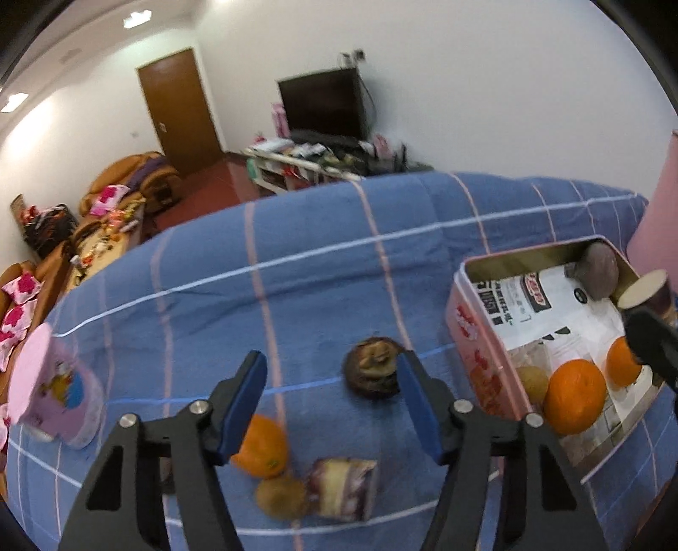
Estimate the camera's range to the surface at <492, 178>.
198 millimeters

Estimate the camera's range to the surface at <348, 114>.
1216 millimeters

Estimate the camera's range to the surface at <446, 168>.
1119 millimeters

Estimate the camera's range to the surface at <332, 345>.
176 millimeters

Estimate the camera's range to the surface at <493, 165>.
905 millimeters

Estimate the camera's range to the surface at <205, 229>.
199 millimeters

